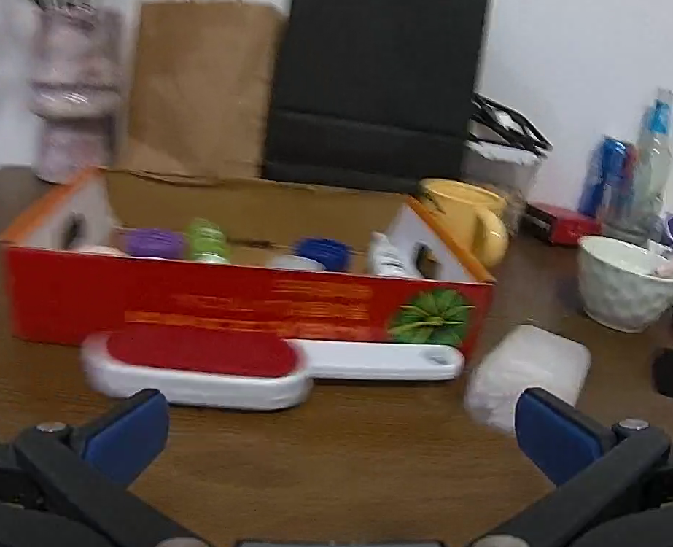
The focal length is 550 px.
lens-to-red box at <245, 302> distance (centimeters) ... 34
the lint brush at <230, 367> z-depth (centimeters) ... 30
